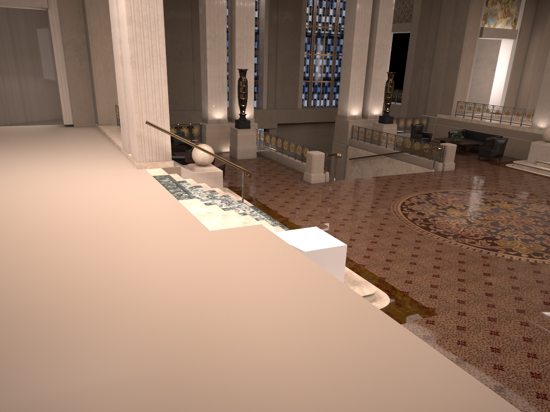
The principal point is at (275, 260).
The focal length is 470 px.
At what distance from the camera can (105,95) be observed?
14066mm

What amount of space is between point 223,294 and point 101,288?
1.22 m

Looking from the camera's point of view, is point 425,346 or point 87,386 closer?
point 87,386

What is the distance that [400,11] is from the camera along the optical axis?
2220cm

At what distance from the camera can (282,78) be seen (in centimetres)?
2411

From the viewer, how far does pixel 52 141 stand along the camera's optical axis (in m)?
12.3

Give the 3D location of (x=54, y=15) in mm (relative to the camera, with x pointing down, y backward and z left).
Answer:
(-6956, -13421, 6253)

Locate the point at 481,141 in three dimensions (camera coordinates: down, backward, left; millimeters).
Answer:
(-4548, -18159, -7925)

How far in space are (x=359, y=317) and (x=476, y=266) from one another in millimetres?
4522

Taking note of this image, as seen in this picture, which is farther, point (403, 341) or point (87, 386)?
point (403, 341)

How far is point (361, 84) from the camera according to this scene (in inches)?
732

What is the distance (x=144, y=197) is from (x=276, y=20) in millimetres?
18671

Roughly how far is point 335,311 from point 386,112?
15337 millimetres

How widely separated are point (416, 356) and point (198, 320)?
6.14 feet

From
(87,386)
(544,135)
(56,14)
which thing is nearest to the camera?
(87,386)

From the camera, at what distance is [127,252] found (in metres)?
5.58

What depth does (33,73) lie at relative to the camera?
1989cm

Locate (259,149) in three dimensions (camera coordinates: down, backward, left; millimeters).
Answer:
(-3905, -16649, 539)

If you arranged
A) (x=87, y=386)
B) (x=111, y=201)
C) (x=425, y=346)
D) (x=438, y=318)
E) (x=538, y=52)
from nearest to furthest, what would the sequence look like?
(x=87, y=386), (x=425, y=346), (x=438, y=318), (x=111, y=201), (x=538, y=52)

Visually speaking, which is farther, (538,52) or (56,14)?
(538,52)

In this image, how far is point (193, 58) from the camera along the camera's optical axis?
21.9 meters

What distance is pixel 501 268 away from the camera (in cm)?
795

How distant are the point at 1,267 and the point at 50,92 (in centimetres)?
1826
